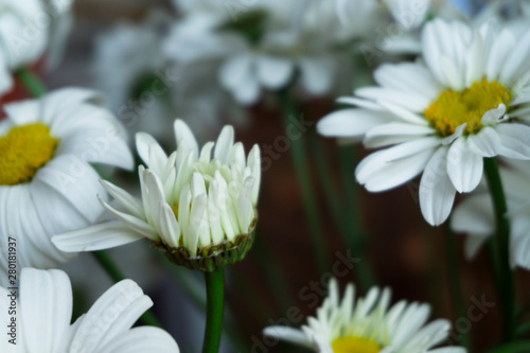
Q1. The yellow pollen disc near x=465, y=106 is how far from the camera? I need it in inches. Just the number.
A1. 11.3

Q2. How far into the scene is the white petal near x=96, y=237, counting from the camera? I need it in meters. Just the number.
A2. 0.259

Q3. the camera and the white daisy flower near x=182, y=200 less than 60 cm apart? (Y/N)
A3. Y

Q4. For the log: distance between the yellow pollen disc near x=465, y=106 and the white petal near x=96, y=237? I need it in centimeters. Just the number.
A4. 10.8

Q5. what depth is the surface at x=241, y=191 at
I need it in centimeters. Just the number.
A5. 24.5

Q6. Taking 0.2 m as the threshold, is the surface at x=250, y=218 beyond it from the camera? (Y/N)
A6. Y

